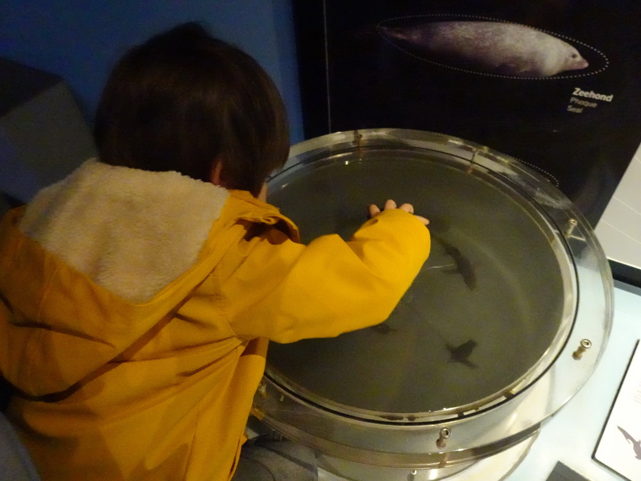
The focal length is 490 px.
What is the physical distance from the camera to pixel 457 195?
85cm

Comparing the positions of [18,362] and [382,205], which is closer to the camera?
[18,362]

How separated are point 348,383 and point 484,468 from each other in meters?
0.25

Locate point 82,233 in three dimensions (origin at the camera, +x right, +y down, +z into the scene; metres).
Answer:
(-0.21, -0.01, 0.44)

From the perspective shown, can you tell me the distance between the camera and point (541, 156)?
834 mm

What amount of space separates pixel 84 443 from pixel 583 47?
2.57 feet

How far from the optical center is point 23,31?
0.60 metres

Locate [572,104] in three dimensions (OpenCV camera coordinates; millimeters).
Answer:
(381, -205, 743)

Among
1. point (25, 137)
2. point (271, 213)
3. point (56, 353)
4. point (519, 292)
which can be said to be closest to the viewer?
point (56, 353)

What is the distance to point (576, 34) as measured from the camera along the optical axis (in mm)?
676

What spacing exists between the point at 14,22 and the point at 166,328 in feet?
1.38

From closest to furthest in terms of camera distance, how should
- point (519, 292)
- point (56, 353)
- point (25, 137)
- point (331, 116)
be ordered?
1. point (56, 353)
2. point (25, 137)
3. point (519, 292)
4. point (331, 116)

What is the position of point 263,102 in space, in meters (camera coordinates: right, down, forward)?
(-0.06, -0.15, 0.52)

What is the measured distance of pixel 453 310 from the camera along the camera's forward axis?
0.72 metres

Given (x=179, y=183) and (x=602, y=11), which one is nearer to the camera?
(x=179, y=183)

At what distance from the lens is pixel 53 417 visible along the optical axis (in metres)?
0.49

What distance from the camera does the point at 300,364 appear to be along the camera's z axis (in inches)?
26.5

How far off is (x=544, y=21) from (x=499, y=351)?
0.46 meters

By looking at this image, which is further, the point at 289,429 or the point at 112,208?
the point at 289,429

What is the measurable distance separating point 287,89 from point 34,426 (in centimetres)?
76

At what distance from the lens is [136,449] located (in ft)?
1.63

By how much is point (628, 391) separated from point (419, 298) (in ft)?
1.23

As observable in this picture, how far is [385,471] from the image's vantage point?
0.70 metres
